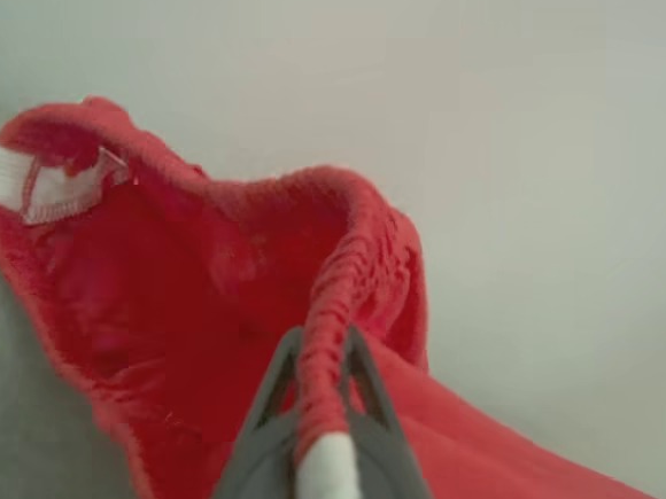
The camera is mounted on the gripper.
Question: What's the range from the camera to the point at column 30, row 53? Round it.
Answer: Roughly 36 cm

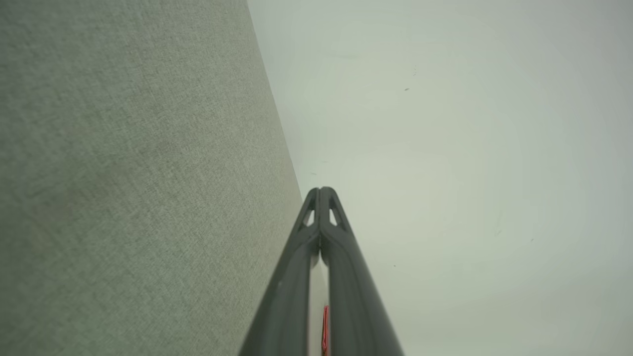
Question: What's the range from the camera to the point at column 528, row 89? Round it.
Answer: Roughly 44 cm

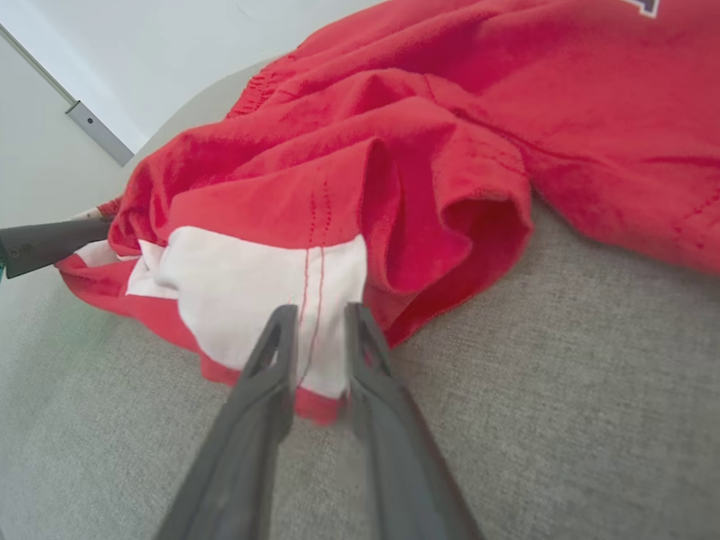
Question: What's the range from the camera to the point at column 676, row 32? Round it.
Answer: Roughly 12 cm

